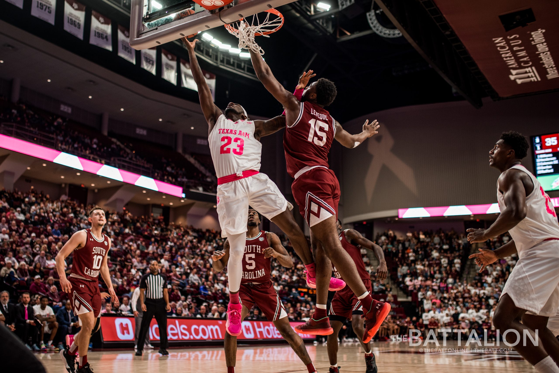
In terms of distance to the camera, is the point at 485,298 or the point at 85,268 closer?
the point at 85,268

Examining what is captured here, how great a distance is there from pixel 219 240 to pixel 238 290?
23.5 metres

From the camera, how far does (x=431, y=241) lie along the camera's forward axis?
30.4 m

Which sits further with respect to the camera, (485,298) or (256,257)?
(485,298)

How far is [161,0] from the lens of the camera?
6219 millimetres

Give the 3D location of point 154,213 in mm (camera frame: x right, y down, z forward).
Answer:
(-9018, 1957, 32375)

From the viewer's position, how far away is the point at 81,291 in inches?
257

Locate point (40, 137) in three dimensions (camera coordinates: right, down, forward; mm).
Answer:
(-12316, -2523, 23109)

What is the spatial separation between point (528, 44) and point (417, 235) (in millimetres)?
20146

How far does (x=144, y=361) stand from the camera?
346 inches

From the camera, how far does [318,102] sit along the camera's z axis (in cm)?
500

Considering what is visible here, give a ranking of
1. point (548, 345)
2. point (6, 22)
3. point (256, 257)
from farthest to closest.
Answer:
1. point (6, 22)
2. point (256, 257)
3. point (548, 345)

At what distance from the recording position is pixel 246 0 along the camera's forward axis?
17.9ft

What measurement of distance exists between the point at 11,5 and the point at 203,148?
16.8 meters

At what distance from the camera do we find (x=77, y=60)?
80.6 ft

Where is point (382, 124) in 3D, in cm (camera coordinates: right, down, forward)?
(742, -449, 3244)

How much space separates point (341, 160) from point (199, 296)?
19.5m

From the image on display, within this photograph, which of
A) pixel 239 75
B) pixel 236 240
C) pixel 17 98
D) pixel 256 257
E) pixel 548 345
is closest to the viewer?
pixel 548 345

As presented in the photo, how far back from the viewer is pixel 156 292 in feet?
37.5

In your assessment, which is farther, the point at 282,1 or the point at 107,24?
the point at 107,24

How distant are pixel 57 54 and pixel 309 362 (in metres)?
24.0

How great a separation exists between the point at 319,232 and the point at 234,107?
193 centimetres

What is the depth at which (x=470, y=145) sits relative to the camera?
3012 cm
